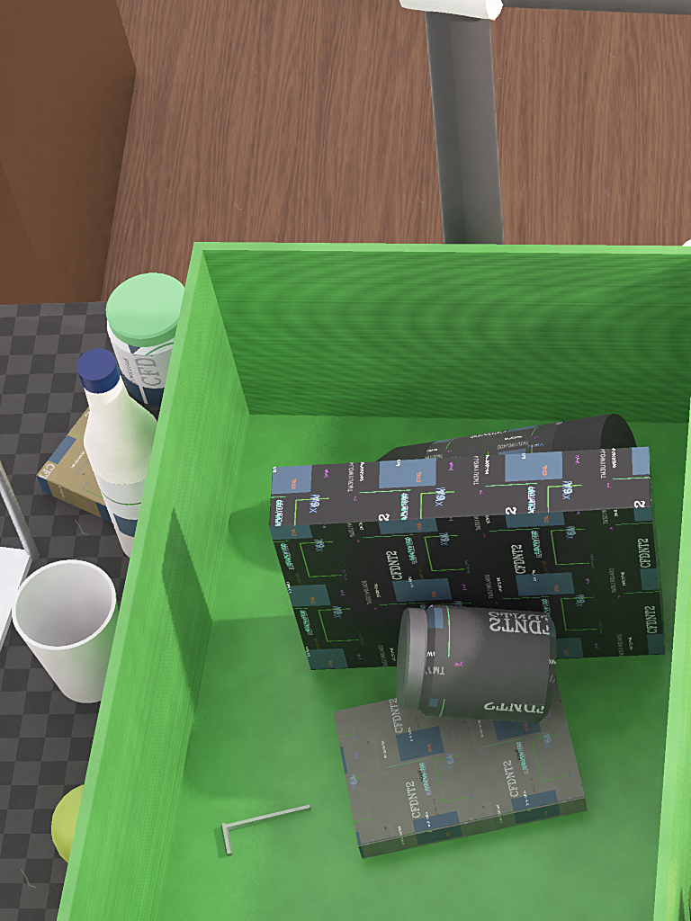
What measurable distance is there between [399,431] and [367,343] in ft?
0.338

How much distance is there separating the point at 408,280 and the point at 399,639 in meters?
0.281

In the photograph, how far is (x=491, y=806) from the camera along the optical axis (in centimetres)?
208.2

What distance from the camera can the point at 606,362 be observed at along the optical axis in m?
2.230

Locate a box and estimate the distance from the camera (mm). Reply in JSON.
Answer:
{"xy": [471, 549], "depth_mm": 2049}

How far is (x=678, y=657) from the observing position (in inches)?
75.03

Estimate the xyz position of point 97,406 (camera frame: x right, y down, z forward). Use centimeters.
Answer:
(-18.8, -4.1, 213.1)

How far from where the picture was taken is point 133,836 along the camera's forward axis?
201.5 centimetres

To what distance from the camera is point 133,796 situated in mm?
2012

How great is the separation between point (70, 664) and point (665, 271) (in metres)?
0.543

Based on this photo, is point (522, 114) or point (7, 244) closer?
point (7, 244)

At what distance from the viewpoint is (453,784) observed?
2.097 m

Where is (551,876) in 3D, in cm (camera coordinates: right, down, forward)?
(15.2, 30.6, 206.5)

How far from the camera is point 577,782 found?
6.835ft

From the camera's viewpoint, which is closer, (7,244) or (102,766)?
(102,766)

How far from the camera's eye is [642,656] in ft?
7.094

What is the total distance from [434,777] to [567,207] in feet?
5.264

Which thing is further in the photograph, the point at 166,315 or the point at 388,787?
the point at 166,315

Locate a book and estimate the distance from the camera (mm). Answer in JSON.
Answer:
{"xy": [452, 774], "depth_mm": 2102}
